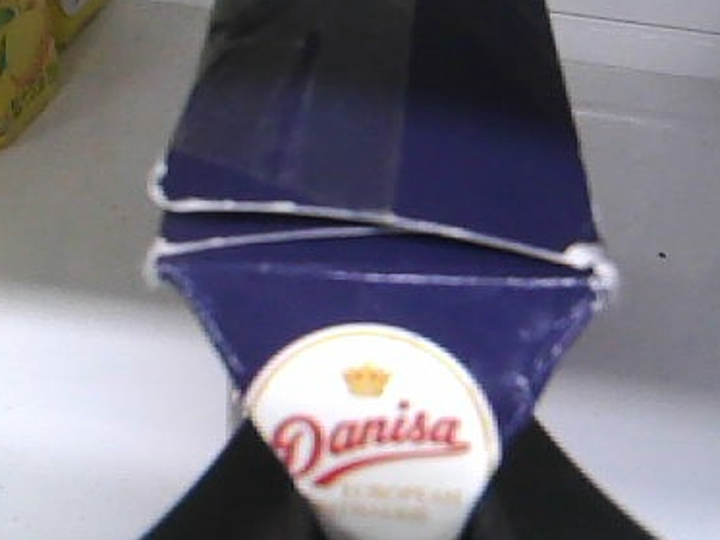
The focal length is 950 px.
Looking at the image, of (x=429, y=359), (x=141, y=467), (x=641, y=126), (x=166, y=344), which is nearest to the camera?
(x=429, y=359)

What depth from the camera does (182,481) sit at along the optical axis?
7.90 inches

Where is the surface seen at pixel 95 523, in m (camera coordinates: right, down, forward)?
(-0.051, 0.049, 0.192)

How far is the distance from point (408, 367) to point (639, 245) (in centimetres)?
20.9

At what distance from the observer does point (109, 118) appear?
304mm

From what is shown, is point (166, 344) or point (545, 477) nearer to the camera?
point (545, 477)

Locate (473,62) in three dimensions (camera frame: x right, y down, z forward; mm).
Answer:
(12, -21, 97)

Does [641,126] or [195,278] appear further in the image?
[641,126]

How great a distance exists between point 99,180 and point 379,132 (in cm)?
20.7

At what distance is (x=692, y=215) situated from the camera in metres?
0.286

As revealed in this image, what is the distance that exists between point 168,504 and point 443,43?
0.423 ft

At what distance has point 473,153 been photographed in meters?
0.085

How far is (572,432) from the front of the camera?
217 mm

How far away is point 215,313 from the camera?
8.1 cm

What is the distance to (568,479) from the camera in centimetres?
8.6

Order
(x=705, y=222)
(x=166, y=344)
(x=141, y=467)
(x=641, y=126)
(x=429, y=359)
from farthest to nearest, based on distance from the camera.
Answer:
(x=641, y=126) → (x=705, y=222) → (x=166, y=344) → (x=141, y=467) → (x=429, y=359)

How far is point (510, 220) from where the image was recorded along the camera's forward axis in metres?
0.080

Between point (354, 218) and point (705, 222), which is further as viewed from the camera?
point (705, 222)

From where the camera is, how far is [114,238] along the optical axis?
25.8 centimetres

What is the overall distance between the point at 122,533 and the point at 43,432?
0.031 m

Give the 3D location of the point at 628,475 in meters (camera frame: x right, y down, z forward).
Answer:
(0.057, 0.044, 0.209)

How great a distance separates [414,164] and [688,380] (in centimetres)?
17.0

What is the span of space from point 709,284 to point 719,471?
2.57 inches
